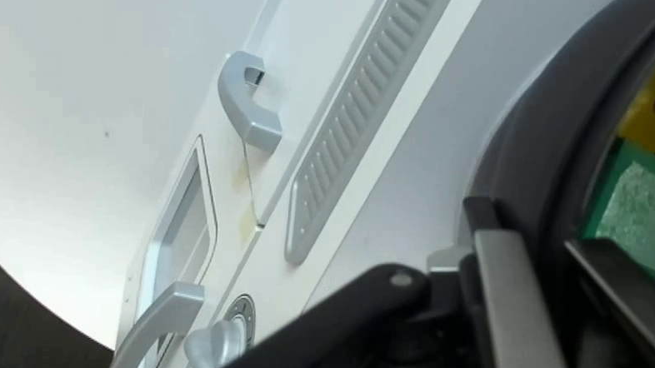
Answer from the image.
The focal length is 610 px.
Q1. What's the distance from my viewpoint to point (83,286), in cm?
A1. Point (83,286) is at a depth of 75.0 cm.

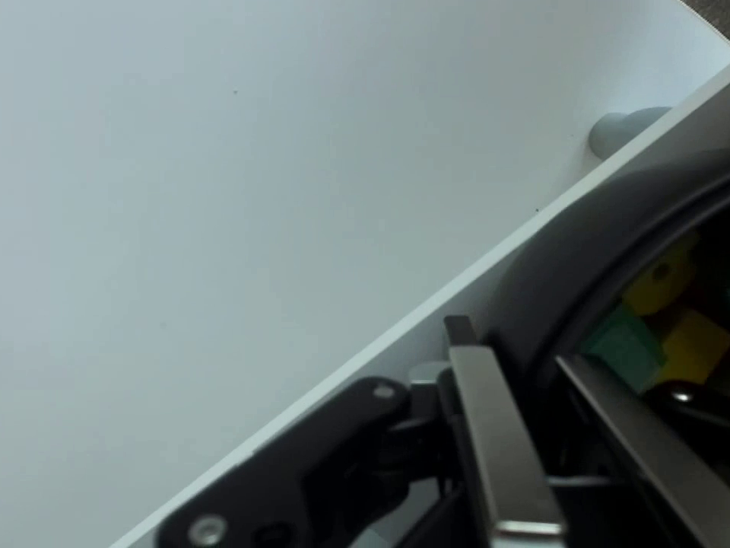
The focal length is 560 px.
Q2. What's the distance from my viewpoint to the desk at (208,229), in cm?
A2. The desk at (208,229) is at a depth of 26.6 cm.

